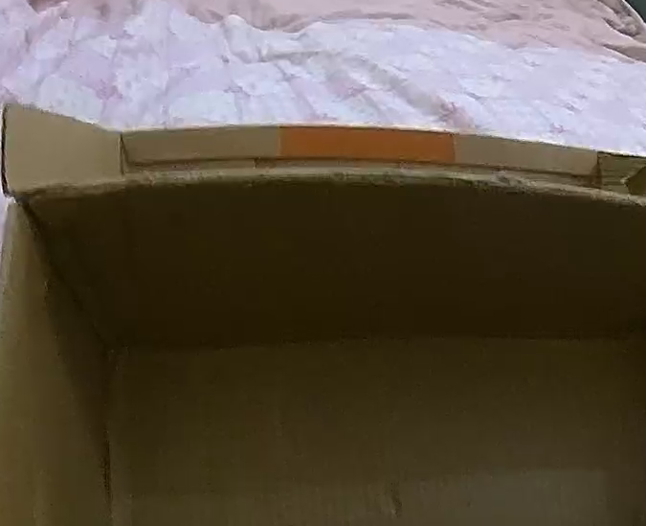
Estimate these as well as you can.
From the camera, how far is the pink bed quilt near x=291, y=55?
around 27.0 inches

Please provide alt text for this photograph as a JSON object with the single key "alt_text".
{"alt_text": "View into an empty brown cardboard box with an orange patch along its far edge, with pale pink patterned fabric behind it."}

Give me the depth of the cardboard box near x=47, y=438.
around 5.2 inches

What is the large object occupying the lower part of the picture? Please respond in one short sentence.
It is a brown cardboard box.

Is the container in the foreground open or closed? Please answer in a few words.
It is open.

